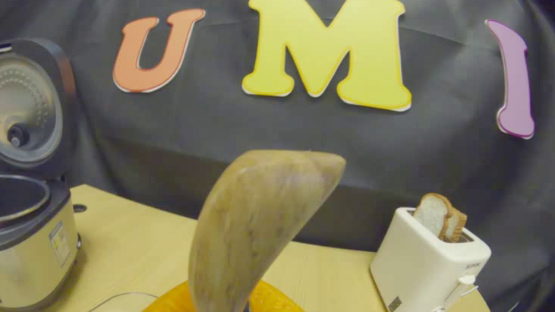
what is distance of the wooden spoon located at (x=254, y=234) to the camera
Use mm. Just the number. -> 64
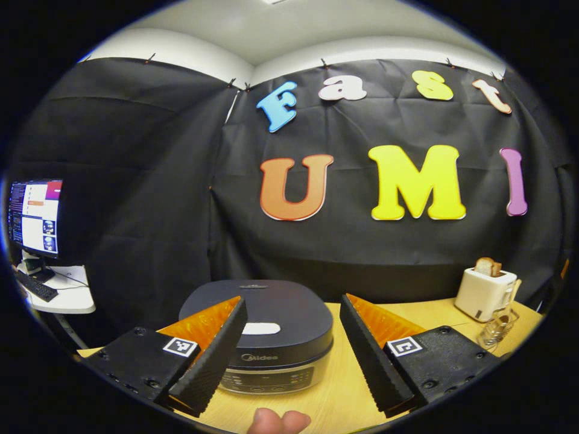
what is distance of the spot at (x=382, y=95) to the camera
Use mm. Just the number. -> 566
